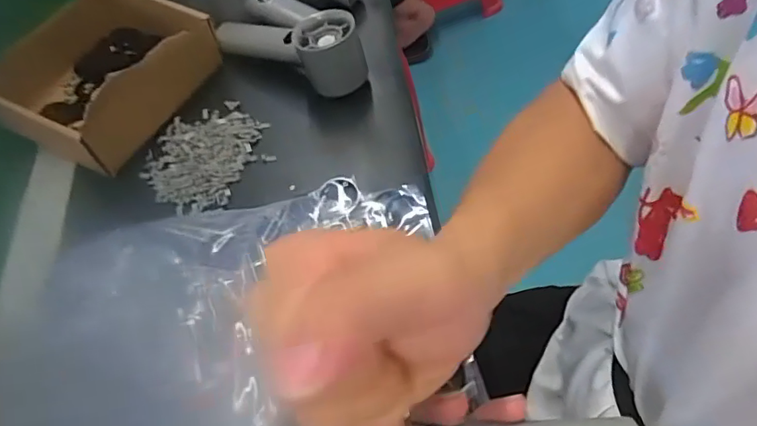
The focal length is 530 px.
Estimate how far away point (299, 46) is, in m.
0.47
